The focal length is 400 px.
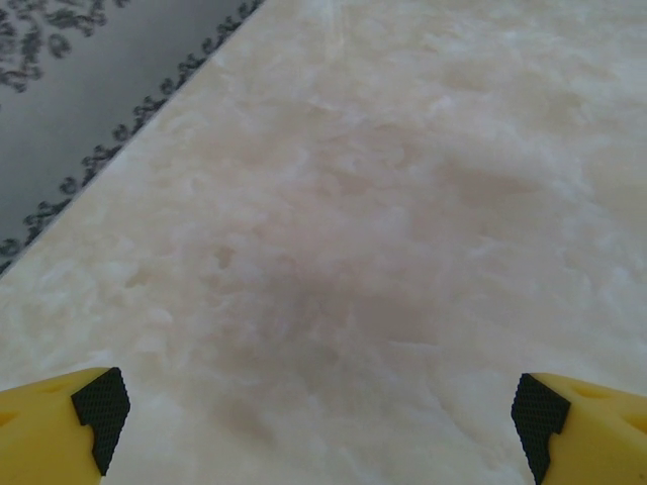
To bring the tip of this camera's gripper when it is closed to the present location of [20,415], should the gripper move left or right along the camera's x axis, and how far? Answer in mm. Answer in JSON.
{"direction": "left", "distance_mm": 53}

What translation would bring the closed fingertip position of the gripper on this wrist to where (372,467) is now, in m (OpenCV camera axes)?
(0.022, 0.057, 0.070)

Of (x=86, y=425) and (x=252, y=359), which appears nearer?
(x=86, y=425)

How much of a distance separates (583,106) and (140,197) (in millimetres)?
280

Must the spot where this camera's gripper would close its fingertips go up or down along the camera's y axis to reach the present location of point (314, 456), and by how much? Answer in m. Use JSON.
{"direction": "down", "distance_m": 0.055}

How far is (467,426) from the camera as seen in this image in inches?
6.58

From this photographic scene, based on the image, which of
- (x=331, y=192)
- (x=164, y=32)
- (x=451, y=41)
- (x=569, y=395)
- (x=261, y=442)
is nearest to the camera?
(x=569, y=395)

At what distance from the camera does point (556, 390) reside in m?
0.080

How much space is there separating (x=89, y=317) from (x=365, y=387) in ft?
0.483

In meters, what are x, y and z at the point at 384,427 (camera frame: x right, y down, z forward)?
(0.029, 0.078, 0.170)

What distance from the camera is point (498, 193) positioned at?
221mm

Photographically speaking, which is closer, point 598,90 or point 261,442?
point 261,442

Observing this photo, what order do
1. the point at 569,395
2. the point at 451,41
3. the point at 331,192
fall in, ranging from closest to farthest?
1. the point at 569,395
2. the point at 331,192
3. the point at 451,41

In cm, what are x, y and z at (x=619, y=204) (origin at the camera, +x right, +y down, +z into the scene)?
(16.2, -2.2, 21.0)

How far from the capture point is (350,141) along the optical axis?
9.79 inches

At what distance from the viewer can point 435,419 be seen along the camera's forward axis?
0.557ft

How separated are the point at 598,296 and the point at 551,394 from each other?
0.454 feet

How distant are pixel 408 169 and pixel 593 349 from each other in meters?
0.129

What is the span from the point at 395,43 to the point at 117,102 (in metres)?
0.215

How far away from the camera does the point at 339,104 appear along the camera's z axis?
0.870 ft

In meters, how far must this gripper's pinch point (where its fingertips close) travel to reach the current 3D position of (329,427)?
0.090

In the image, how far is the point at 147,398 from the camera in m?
0.185

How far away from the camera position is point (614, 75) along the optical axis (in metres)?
0.254

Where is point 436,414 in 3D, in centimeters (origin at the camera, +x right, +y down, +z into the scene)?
(5.2, 7.3, 17.1)

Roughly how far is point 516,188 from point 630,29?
0.542 ft

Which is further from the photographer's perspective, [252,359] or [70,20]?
[70,20]

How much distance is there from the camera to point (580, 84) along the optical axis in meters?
0.253
